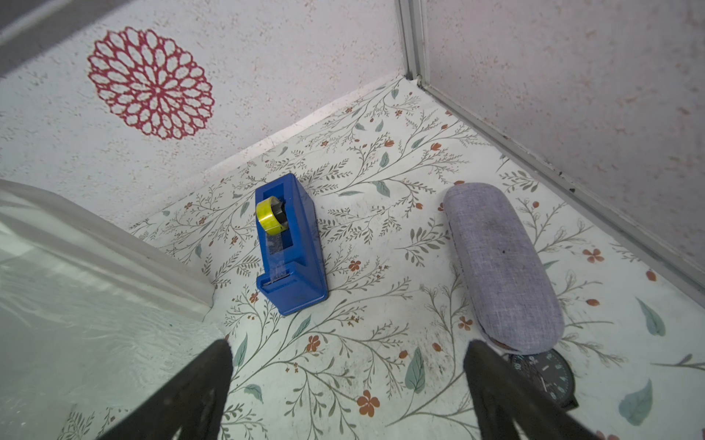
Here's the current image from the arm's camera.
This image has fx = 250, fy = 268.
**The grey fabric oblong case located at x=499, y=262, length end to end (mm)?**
153 millimetres, roughly.

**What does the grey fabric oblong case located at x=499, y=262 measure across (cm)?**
I'd put it at 6.3 centimetres.

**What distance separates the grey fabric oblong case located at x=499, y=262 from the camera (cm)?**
Approximately 20.1 centimetres.

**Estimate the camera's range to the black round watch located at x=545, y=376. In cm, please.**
Its depth is about 18.1 centimetres.

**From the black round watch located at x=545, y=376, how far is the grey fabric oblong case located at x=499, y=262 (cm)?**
About 8.0 centimetres, straight-line.

